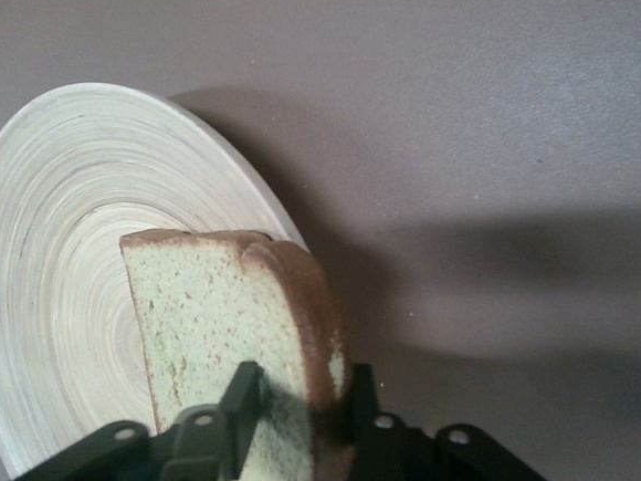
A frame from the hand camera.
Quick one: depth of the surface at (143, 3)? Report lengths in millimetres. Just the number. 240
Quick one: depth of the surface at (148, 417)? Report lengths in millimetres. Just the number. 275
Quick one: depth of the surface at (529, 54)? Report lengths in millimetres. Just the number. 152
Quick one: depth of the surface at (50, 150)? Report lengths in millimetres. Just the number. 247
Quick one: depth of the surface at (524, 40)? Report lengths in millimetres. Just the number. 152
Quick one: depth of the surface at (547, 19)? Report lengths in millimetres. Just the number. 148
